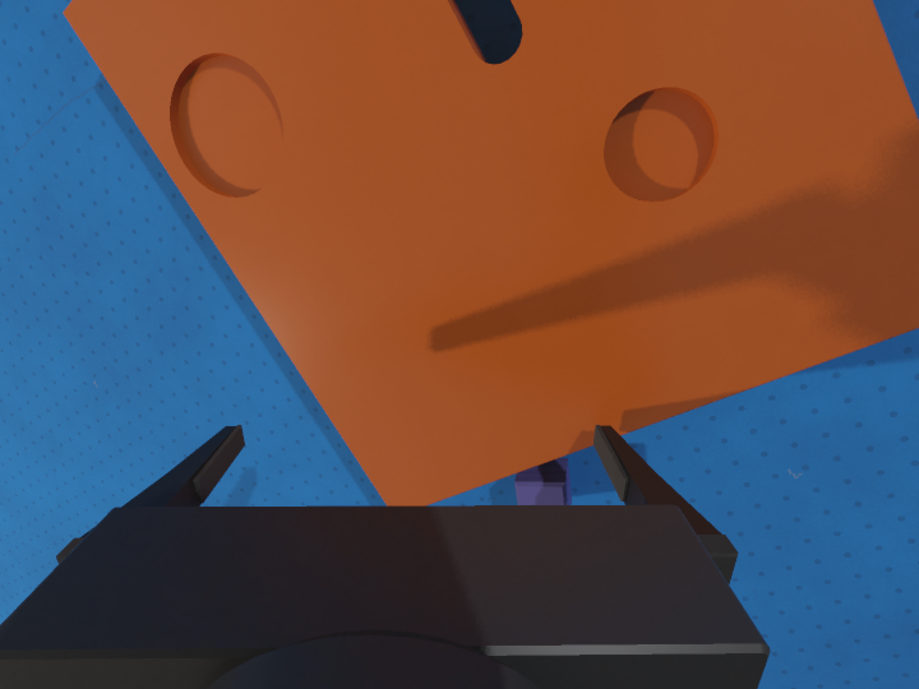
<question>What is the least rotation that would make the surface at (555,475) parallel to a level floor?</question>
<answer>90°</answer>
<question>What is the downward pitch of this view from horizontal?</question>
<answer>66°</answer>
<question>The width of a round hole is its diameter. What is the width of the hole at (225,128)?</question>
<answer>0.04 metres</answer>
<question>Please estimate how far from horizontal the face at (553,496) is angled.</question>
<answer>0°</answer>
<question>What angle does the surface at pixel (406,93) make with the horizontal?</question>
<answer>0°</answer>
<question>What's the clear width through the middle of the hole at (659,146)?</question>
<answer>0.03 metres</answer>
